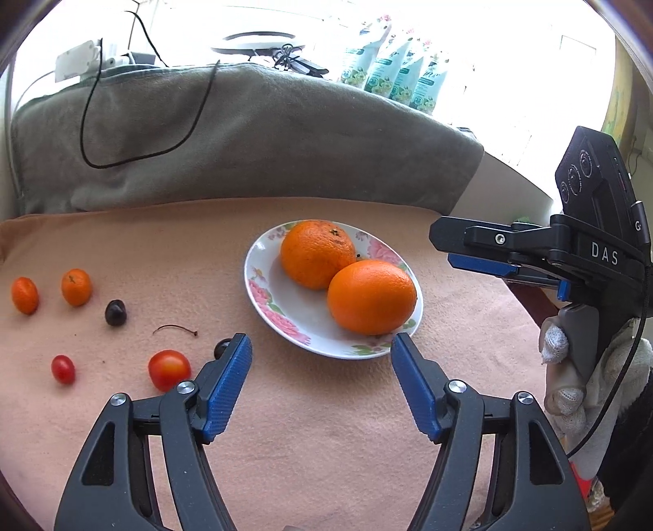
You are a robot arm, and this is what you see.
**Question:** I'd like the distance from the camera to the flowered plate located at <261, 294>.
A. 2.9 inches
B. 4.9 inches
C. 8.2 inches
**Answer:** C.

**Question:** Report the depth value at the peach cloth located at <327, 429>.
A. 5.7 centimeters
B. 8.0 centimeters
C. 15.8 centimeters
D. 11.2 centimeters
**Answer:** C.

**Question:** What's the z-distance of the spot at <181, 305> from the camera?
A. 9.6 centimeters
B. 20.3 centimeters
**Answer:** B.

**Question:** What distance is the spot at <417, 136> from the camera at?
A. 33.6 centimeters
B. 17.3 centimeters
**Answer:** A.

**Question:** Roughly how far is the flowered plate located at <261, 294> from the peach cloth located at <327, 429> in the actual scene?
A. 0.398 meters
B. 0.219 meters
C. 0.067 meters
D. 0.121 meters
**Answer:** D.

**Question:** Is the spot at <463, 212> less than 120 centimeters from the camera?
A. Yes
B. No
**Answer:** A.

